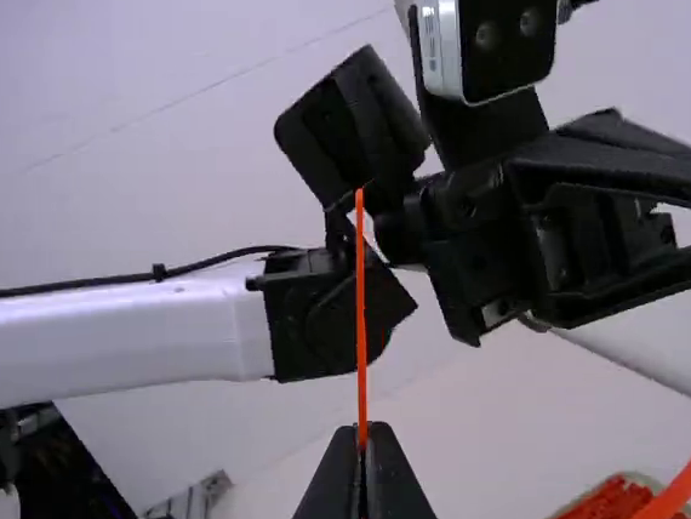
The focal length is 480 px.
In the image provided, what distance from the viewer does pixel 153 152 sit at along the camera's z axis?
2.394ft

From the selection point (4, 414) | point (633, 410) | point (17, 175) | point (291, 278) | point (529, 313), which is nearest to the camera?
point (529, 313)

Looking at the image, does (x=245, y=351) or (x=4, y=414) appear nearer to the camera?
(x=245, y=351)

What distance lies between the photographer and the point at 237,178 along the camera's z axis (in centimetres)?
76.3

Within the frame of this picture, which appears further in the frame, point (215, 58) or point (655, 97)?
point (215, 58)

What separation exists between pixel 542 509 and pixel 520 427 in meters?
0.145

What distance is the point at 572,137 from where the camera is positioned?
16.0 cm

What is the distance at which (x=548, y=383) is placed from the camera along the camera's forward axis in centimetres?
71.2

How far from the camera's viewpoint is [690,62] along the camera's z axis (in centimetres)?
41.8

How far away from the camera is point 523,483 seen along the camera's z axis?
0.566 metres

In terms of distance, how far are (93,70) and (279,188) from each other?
0.307 metres

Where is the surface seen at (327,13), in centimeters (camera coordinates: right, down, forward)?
(-2.7, -38.7, 76.1)

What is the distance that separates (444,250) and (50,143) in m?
0.718

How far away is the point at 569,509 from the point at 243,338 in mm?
456

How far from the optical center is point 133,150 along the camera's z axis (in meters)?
0.723

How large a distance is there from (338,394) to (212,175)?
1.431ft

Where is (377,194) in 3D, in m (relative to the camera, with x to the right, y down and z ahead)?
(0.016, -0.032, 0.240)

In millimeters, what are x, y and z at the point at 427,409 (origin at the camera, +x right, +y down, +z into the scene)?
(138, 253, 789)

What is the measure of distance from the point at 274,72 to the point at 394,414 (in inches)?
23.52

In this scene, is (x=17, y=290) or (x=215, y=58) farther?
(x=215, y=58)

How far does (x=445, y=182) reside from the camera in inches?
6.08

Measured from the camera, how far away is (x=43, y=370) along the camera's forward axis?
9.50 inches

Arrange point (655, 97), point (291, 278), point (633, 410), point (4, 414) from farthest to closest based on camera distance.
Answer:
point (633, 410) → point (655, 97) → point (4, 414) → point (291, 278)
